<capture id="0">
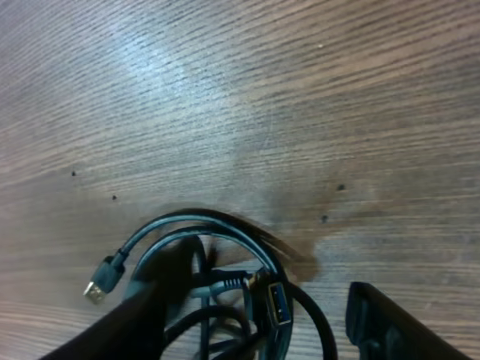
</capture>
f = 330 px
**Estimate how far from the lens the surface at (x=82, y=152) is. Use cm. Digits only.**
21.7

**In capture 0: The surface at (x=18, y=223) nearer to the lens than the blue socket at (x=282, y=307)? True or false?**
False

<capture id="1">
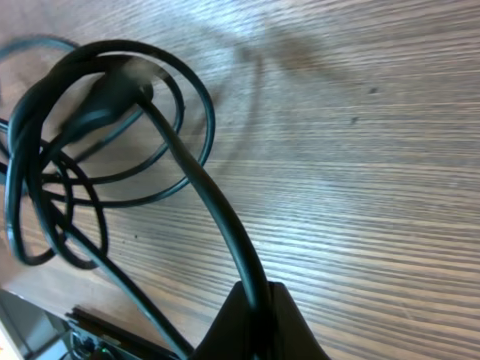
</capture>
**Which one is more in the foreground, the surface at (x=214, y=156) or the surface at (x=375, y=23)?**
surface at (x=375, y=23)

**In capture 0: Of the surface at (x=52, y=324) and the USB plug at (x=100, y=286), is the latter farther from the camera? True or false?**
False

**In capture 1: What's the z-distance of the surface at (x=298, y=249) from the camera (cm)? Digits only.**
23.8

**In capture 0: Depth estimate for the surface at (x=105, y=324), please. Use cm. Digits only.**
6.8

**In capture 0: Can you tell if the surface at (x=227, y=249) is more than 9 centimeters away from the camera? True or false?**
True

